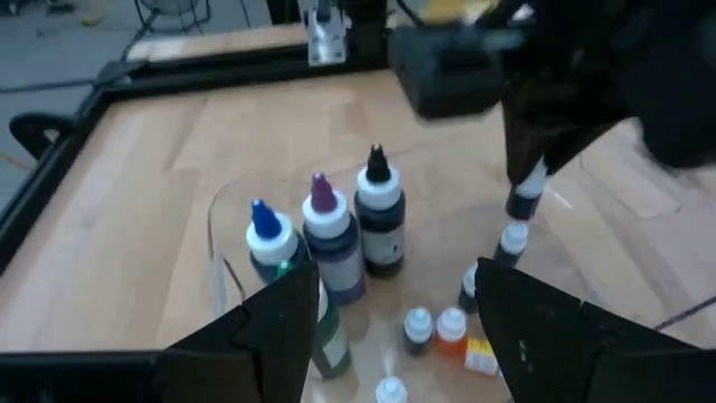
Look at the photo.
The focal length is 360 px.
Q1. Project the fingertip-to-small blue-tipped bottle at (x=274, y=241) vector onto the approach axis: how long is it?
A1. The remaining forward travel before the fingers are even with the small blue-tipped bottle at (x=274, y=241) is 8.2 cm.

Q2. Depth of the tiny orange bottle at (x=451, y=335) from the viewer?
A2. The tiny orange bottle at (x=451, y=335) is at a depth of 22.8 cm.

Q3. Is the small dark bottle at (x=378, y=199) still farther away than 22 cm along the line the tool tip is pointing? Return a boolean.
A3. False

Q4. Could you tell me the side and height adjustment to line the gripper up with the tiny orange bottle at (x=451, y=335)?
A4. You point straight at the tiny orange bottle at (x=451, y=335) after moving 4.7 cm right and 10.0 cm down.

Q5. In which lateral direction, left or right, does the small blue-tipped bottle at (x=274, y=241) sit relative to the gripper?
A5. In the photo, the small blue-tipped bottle at (x=274, y=241) is found to the left of the gripper.

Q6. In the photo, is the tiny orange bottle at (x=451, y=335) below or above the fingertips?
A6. The tiny orange bottle at (x=451, y=335) appears below the fingertips in the photo.

